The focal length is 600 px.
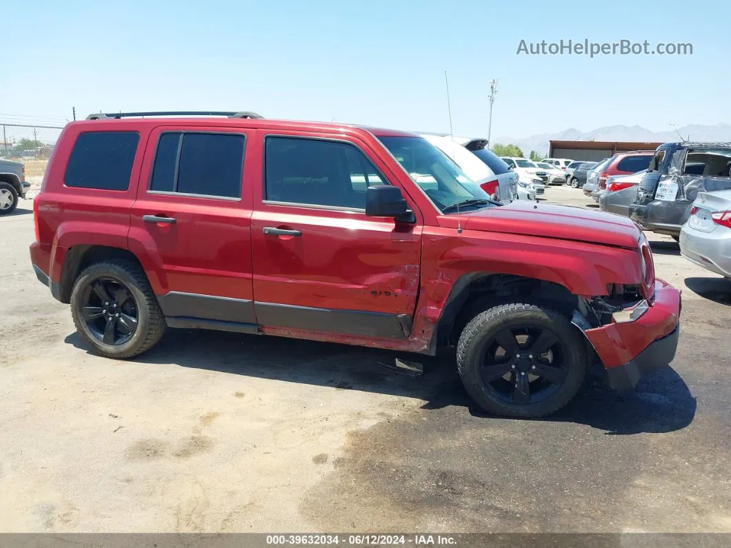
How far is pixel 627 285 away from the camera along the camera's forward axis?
3832 mm

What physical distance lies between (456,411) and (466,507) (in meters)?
1.12

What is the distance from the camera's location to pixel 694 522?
9.62 feet

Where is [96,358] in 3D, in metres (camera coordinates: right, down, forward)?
(-2.28, 0.71, 5.11)

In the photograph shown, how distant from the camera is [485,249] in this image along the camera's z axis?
3891 millimetres

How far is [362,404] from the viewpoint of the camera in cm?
426

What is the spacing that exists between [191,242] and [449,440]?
94.1 inches

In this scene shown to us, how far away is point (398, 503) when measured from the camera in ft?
10.1

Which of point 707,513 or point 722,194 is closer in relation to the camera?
point 707,513

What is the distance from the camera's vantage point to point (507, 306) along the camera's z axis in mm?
3986

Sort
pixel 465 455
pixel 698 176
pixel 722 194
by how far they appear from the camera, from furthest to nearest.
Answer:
pixel 698 176 > pixel 722 194 > pixel 465 455

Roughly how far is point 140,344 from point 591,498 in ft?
11.7

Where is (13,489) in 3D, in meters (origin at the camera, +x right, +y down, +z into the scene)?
(-1.86, 1.14, 3.19)

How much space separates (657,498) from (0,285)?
24.9ft

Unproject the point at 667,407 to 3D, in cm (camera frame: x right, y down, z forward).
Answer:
(213, 94, 425)

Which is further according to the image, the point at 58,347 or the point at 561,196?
the point at 561,196

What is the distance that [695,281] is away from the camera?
27.4ft

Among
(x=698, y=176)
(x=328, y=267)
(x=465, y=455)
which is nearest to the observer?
(x=465, y=455)

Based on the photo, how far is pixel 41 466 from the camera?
342 centimetres

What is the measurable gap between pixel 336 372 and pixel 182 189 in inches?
74.1

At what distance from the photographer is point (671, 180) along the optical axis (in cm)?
1012

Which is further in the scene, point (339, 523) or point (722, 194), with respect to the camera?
point (722, 194)

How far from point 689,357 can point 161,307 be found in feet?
14.7
